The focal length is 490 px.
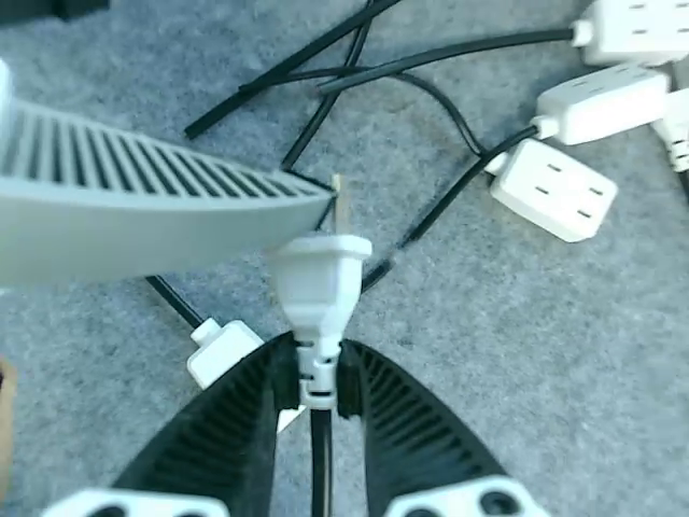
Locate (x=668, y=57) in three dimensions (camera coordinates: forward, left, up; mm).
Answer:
(255, -171, 102)

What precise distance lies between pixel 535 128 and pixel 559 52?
5.4cm

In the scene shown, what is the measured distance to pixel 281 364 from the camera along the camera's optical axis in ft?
0.376

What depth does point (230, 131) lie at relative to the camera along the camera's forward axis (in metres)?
0.250

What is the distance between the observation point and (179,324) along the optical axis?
0.781 ft

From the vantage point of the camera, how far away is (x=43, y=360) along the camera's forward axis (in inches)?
9.11

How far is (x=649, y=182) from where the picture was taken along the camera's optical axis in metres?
0.264

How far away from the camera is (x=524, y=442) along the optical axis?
24.5 centimetres

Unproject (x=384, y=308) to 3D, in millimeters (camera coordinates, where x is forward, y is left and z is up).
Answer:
(246, -22, -28)

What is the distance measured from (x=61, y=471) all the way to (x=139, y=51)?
0.208 metres

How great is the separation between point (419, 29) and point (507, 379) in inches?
7.44

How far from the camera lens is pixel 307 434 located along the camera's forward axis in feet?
0.779

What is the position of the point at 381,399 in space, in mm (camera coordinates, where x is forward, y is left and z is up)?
(103, -9, -31)

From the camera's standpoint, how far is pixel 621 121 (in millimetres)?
237

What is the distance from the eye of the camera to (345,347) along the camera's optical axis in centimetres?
12.4

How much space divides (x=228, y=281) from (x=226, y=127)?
79 mm

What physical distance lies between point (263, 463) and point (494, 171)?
200 millimetres

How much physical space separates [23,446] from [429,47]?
0.281 m
